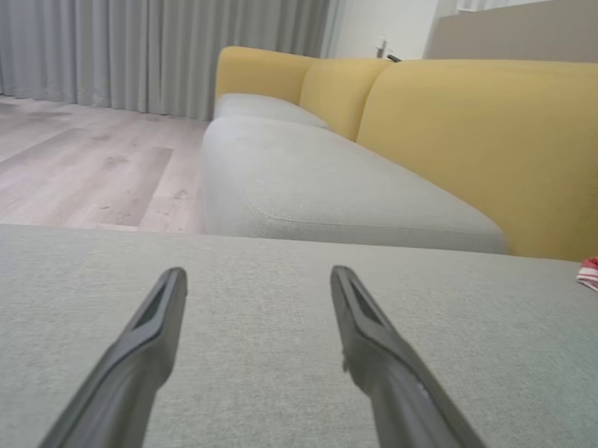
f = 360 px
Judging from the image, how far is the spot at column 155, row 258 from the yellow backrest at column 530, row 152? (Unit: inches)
31.2 inches
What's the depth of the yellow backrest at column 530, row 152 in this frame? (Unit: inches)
31.5 inches
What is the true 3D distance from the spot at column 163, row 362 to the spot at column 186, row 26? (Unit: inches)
146.7 inches
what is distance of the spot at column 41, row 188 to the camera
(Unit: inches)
52.0 inches
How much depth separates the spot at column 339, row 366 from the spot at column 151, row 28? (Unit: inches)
114.5 inches
